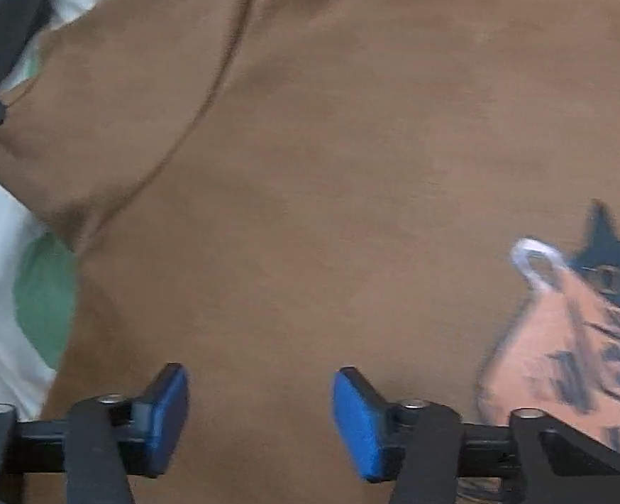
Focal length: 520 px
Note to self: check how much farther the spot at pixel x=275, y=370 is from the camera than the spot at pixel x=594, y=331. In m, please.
0.034 meters.
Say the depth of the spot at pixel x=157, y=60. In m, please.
0.271 meters.
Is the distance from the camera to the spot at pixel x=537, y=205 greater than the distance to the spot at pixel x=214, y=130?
No.
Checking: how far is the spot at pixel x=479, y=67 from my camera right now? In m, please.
0.226 meters.
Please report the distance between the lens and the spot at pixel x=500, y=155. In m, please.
0.210 meters.
